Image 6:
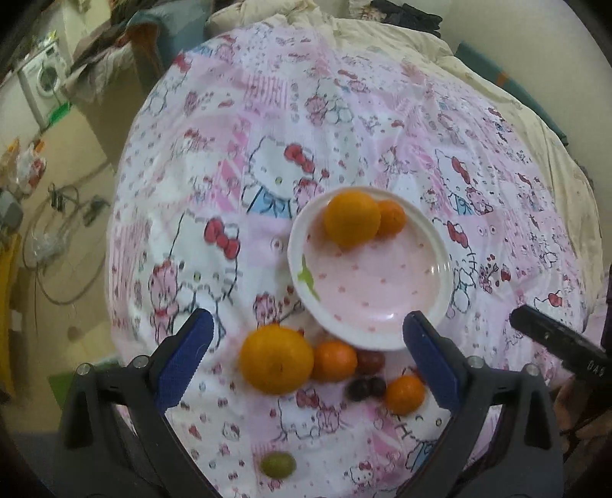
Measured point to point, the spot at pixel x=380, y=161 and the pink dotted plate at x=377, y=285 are 193 mm apart.
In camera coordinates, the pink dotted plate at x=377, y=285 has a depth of 257 mm.
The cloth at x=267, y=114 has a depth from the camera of 330 mm.
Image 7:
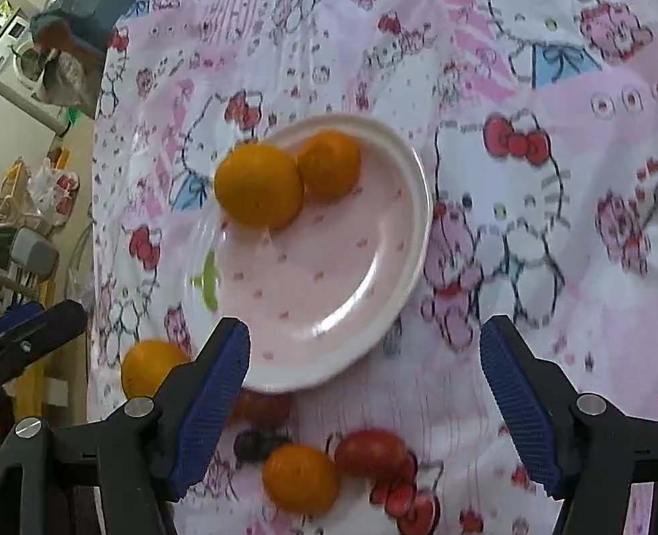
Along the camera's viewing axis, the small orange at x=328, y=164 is 267 mm out.
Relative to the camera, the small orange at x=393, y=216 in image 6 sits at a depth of 265 mm.
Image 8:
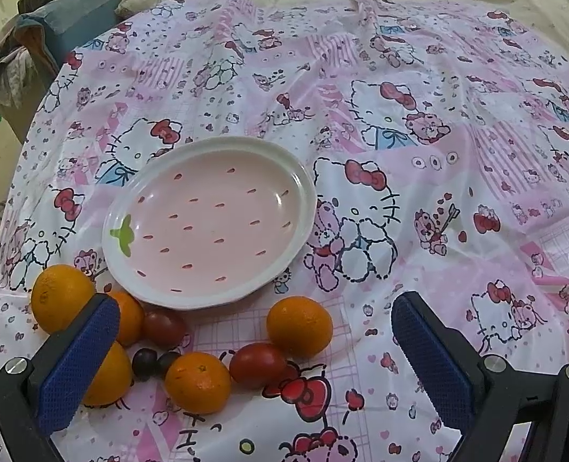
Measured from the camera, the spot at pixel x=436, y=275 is 244 mm away.
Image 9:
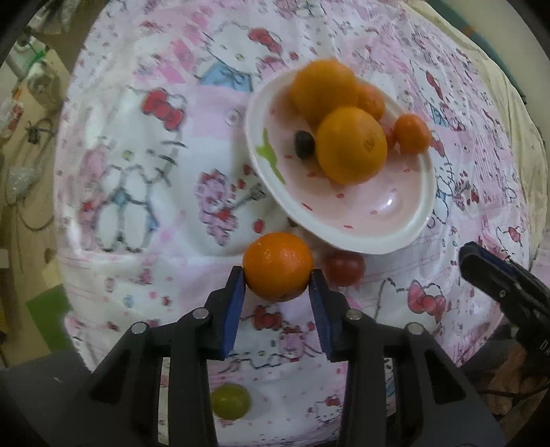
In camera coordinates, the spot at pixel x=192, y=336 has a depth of 63 mm.
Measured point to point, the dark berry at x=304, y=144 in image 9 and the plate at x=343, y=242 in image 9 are 84 mm apart.
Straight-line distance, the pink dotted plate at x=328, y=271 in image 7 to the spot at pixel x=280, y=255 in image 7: 45 mm.
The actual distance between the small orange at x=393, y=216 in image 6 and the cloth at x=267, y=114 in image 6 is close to 247 mm.
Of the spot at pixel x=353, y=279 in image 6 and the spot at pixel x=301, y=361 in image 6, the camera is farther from the spot at pixel x=353, y=279 in image 6.
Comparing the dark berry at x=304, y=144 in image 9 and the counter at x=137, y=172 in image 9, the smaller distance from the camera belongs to the counter.
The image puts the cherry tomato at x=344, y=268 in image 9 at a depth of 147 mm.
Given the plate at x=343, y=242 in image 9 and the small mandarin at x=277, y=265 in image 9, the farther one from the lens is the plate.
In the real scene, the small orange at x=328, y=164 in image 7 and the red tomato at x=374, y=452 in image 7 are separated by 178 mm, point to point.
